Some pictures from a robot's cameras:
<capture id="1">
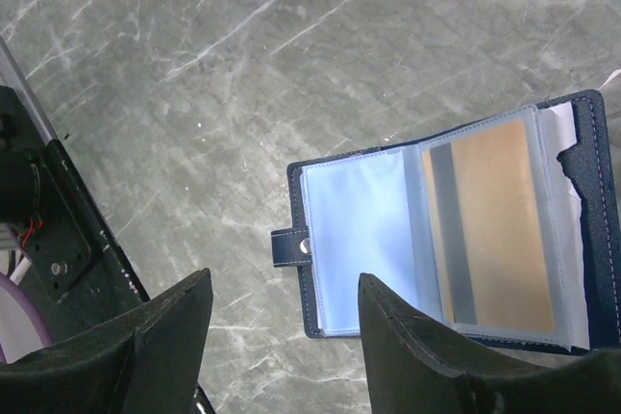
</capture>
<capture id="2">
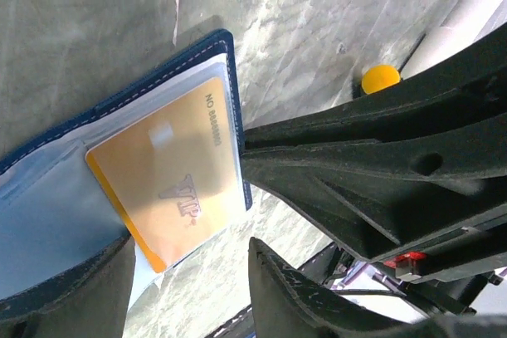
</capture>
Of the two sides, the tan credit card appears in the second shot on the left.
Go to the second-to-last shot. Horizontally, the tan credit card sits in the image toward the right.
